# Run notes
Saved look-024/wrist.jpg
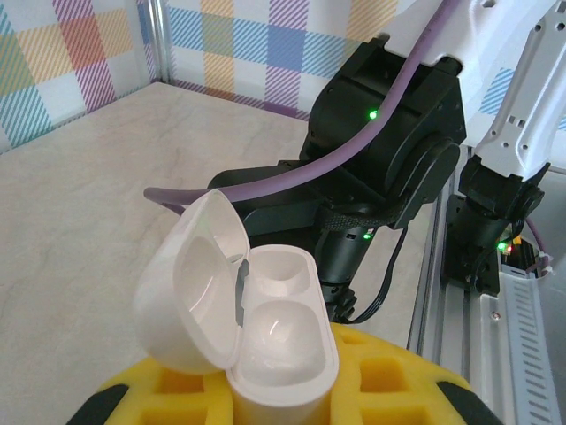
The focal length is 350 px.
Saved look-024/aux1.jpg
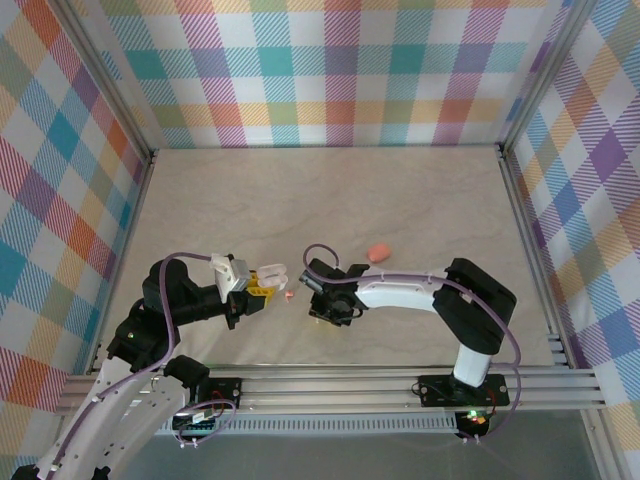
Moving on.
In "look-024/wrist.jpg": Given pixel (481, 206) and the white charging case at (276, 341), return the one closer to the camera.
The white charging case at (276, 341).
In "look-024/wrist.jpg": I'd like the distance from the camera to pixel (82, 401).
31.3 cm.
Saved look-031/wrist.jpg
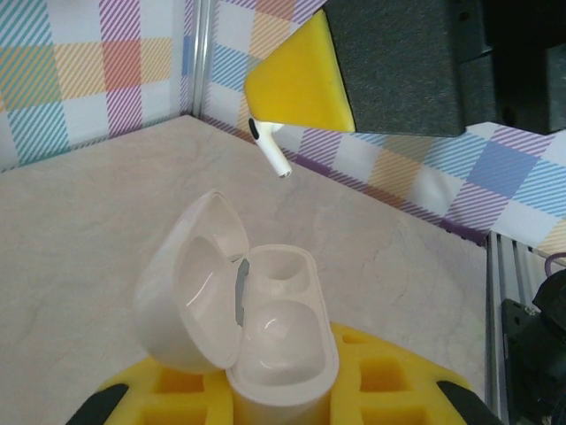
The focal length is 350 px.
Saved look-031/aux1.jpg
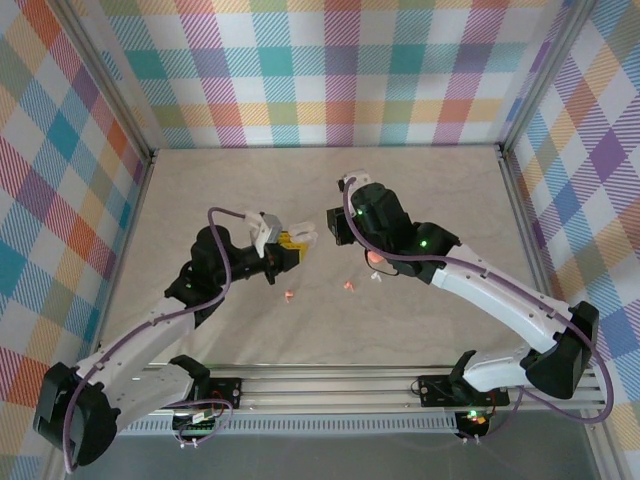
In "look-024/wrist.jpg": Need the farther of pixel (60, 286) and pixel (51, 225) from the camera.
Pixel (51, 225).
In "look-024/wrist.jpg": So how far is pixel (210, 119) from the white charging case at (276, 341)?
73.2 cm.
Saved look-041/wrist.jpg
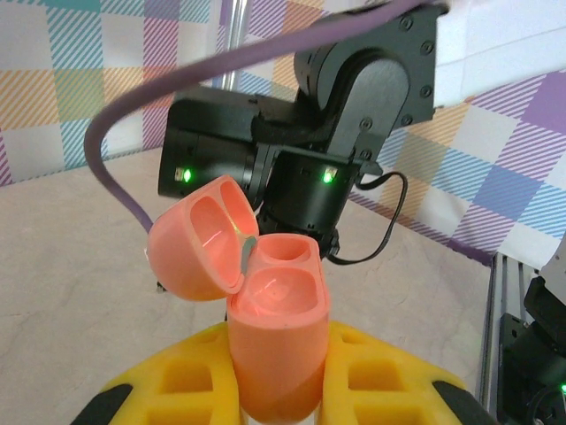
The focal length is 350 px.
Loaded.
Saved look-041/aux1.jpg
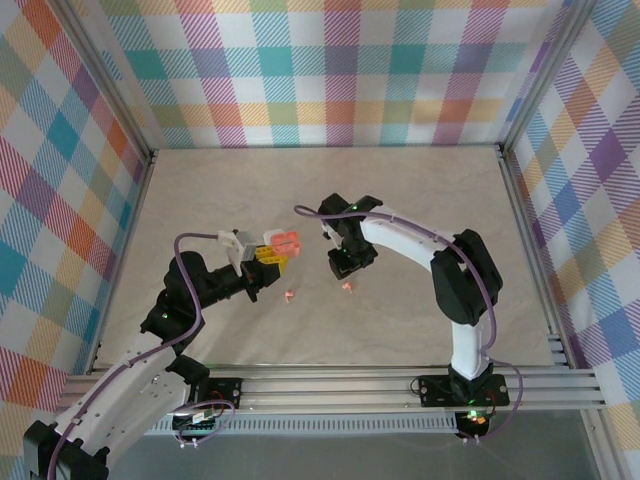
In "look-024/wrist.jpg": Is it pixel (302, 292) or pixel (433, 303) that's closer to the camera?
Pixel (302, 292).
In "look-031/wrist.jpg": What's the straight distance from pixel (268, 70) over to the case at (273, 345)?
8.1 cm.
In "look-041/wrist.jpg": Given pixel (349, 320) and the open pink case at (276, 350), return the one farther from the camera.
Pixel (349, 320).
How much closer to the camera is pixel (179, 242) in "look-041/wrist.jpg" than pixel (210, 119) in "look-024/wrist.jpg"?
68.3 cm.
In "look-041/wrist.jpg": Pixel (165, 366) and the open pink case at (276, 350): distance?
2.3 cm.
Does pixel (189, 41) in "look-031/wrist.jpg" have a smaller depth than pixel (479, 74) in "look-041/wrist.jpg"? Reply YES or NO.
NO.
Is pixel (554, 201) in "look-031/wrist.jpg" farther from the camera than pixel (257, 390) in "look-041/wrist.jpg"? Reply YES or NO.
YES.
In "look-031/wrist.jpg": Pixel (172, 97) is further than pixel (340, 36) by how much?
72.6 cm.
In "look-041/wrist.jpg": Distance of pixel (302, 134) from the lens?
19.5 cm.
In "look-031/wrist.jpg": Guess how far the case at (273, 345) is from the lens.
7.0 cm.
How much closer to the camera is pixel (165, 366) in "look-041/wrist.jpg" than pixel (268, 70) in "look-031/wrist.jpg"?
3.9 cm.
